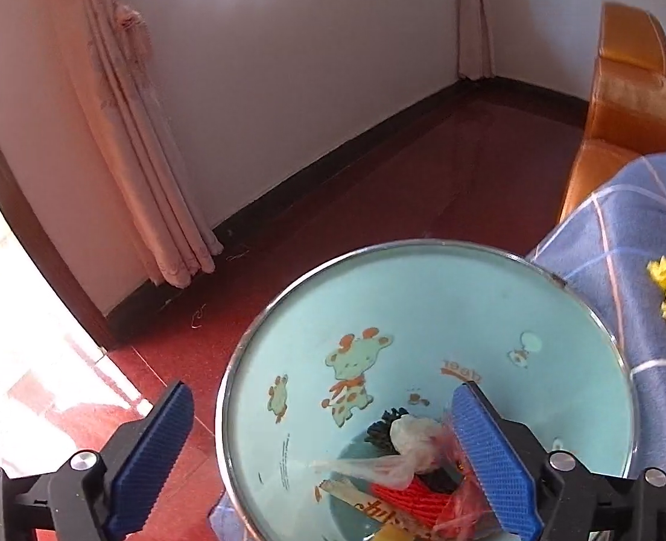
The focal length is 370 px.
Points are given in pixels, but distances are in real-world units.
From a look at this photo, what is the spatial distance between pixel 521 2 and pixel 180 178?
7.653 ft

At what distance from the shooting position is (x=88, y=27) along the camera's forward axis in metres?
0.505

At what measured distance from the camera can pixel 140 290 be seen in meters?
0.960

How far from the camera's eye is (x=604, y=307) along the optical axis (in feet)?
0.637

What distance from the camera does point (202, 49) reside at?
845 mm

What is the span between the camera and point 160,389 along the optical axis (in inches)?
33.67

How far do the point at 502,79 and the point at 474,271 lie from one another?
255.9cm

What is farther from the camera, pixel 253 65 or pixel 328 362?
pixel 253 65

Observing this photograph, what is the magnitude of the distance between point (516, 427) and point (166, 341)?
103.8 centimetres

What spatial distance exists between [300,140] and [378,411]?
3.718 ft

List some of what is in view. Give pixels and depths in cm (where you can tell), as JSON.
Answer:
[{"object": "light blue bin", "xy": [443, 313], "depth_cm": 27.2}, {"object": "pink bag", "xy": [459, 511]}]

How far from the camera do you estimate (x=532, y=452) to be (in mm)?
72

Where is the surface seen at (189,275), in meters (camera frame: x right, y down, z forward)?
(-0.385, 0.011, 0.947)

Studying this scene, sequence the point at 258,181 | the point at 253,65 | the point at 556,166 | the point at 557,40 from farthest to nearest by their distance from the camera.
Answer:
the point at 557,40 → the point at 556,166 → the point at 258,181 → the point at 253,65

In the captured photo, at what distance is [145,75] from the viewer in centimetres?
65.3

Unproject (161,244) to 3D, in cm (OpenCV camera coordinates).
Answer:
(-42.1, -6.7, 85.1)

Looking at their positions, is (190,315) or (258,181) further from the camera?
(258,181)

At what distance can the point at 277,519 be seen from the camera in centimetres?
15.2
